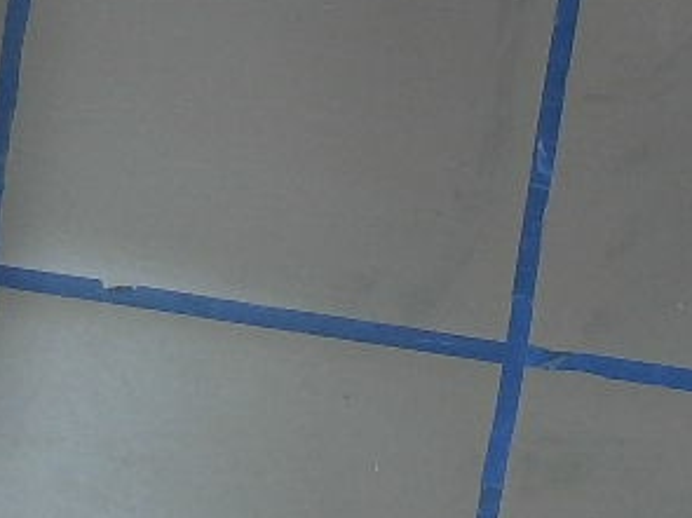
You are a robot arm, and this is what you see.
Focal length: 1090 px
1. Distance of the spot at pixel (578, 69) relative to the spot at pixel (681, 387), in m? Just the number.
0.153
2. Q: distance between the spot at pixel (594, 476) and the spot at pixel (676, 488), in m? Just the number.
0.038
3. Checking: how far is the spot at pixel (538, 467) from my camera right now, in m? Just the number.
0.495
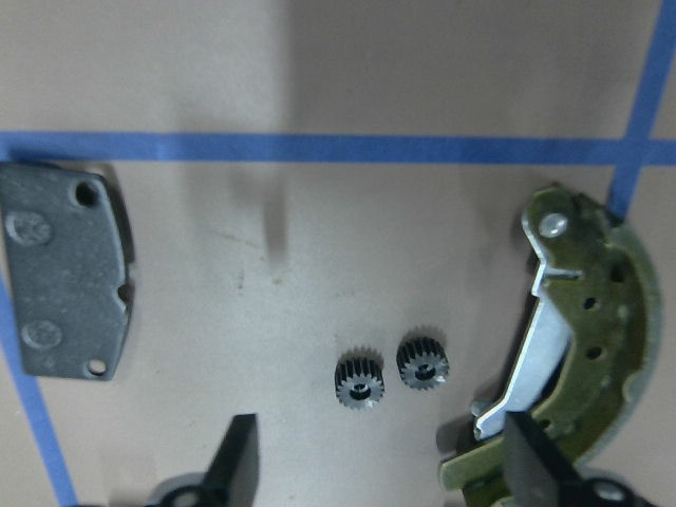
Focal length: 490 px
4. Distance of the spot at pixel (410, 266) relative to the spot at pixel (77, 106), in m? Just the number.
0.133
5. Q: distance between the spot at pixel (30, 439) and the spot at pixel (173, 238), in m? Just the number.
0.130
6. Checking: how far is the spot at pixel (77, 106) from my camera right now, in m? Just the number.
0.162
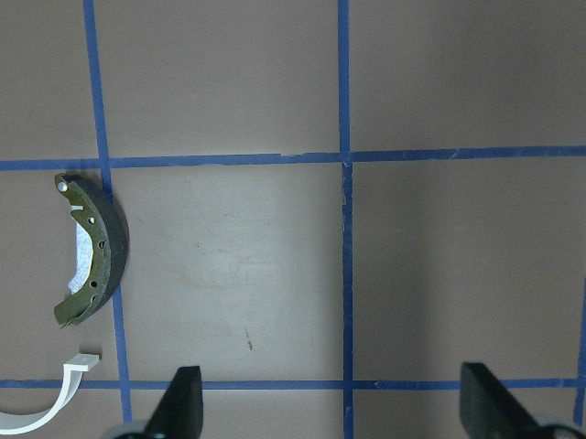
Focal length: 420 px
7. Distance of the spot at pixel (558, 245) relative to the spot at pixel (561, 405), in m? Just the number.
0.173
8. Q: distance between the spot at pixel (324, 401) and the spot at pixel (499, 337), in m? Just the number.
0.194
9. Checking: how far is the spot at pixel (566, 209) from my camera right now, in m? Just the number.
0.412
